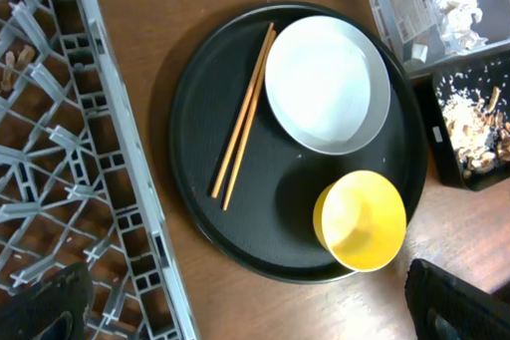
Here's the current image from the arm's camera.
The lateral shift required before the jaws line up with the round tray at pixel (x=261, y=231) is 0.012 metres right.
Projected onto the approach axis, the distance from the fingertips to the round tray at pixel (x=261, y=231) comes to 0.252 metres.
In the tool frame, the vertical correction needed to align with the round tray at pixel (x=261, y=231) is 0.178 metres down.
